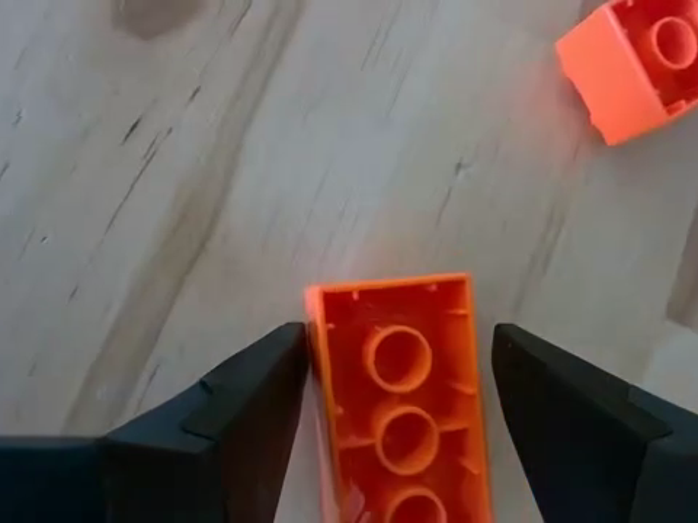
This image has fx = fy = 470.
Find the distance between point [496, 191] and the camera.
119 millimetres
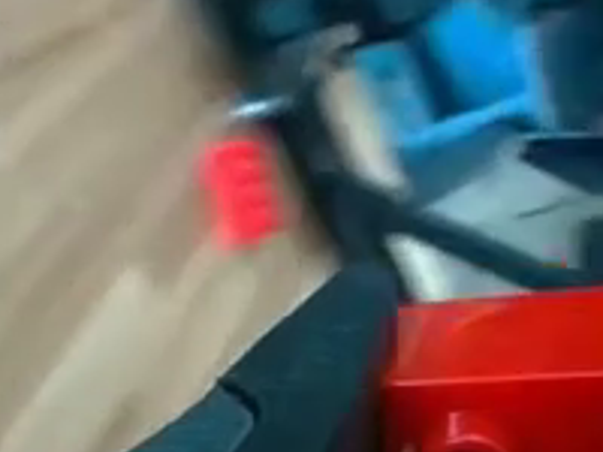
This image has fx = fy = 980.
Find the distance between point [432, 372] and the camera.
88 millimetres
